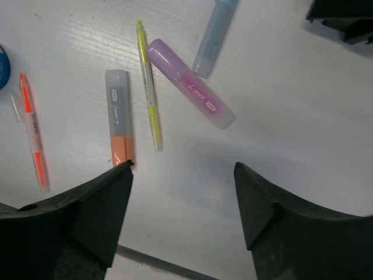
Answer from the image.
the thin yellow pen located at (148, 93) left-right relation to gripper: left
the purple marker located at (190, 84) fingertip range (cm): 12
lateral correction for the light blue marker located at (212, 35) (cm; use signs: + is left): -3
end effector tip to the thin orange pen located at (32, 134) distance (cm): 22
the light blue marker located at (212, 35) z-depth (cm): 23
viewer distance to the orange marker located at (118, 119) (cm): 26
